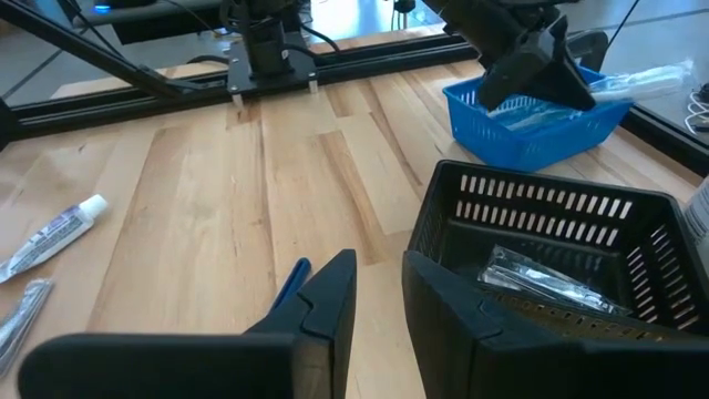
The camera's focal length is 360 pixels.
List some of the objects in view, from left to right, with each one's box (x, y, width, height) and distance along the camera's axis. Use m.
white toothpaste tube: [0, 195, 107, 89]; 0.318 m
black plastic basket: [409, 161, 300, 177]; 0.251 m
blue plastic basket: [443, 69, 190, 103]; 0.332 m
clear plastic package: [479, 246, 151, 70]; 0.259 m
white bottle: [685, 177, 24, 97]; 0.220 m

